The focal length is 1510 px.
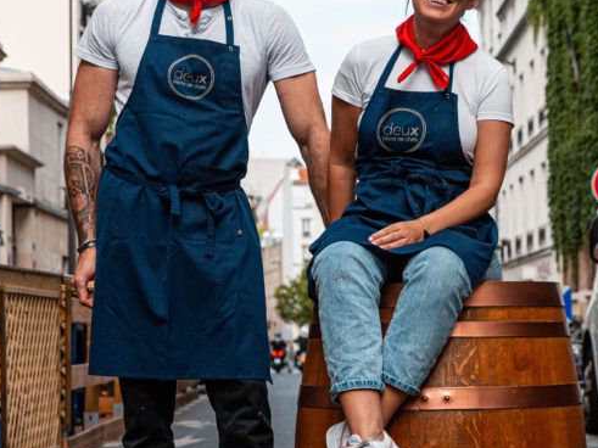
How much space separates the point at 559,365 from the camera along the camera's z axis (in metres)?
4.24

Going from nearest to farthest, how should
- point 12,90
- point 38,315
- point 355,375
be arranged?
point 355,375 < point 38,315 < point 12,90

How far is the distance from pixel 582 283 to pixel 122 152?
36819mm

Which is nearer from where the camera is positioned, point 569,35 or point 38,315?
point 38,315

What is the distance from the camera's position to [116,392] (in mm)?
14863

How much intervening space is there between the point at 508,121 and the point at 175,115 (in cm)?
98

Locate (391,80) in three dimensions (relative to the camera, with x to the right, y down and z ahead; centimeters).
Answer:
(27, -42, 444)

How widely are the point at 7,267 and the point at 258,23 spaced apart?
4.85 m

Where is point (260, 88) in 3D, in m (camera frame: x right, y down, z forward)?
(-0.12, -0.42, 4.65)

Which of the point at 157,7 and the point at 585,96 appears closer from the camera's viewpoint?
the point at 157,7

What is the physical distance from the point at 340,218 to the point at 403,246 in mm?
309

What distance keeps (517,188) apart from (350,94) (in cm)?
5228

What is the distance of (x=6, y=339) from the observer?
880 cm

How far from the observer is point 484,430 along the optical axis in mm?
4027

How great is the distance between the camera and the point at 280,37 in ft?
15.2

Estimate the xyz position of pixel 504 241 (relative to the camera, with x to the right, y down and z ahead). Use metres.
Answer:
(7.30, 0.63, 53.47)

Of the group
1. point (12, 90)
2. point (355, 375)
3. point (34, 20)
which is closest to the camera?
point (355, 375)

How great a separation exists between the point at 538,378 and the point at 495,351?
15 centimetres

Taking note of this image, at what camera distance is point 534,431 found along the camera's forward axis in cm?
408

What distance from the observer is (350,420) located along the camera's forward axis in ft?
13.0

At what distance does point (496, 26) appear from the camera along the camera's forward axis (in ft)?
207

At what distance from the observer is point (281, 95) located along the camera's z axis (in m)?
4.70
